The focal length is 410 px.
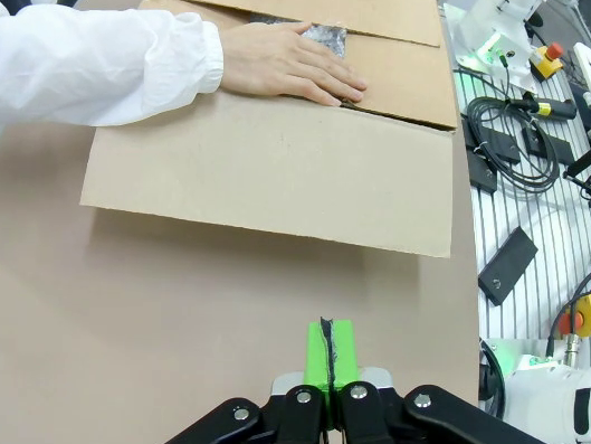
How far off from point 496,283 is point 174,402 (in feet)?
1.69

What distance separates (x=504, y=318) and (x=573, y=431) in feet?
0.82

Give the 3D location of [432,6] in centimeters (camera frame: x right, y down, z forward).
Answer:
(18.3, -29.0, 46.8)

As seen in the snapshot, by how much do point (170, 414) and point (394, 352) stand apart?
0.749ft

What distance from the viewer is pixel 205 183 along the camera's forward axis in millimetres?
335

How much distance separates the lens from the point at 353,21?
427 millimetres

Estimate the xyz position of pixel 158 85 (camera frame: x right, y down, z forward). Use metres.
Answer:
(-0.109, -0.108, 0.296)

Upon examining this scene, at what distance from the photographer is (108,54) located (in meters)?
0.27

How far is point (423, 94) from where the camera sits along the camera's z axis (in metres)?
0.40

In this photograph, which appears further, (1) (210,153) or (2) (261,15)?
(2) (261,15)

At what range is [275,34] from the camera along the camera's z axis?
35.5 cm

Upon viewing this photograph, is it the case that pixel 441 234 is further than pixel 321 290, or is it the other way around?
pixel 321 290

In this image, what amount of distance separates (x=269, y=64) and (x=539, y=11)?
11.064 feet

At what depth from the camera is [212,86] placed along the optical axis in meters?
0.33

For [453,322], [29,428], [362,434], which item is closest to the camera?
[362,434]

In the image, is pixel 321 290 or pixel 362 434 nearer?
pixel 362 434

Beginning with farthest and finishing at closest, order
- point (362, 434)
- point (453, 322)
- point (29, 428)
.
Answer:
point (453, 322) → point (29, 428) → point (362, 434)

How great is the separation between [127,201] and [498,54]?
0.85 metres

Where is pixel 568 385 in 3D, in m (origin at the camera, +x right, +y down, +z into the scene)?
(0.347, 0.206, 0.402)

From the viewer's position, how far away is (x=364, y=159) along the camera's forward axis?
1.181 feet

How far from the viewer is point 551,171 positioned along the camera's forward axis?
28.02 inches

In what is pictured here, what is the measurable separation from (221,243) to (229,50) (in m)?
0.19

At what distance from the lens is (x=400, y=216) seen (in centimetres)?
35.8
